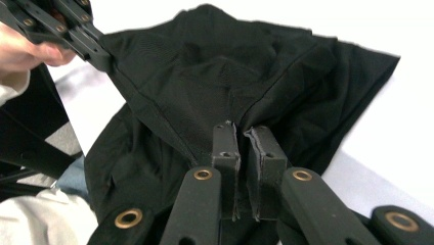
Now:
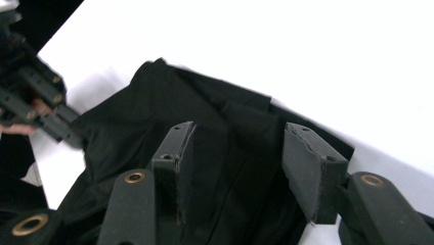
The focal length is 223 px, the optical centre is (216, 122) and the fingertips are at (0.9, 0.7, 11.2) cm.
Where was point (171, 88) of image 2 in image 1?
[213, 21]
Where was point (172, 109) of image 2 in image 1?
[213, 37]
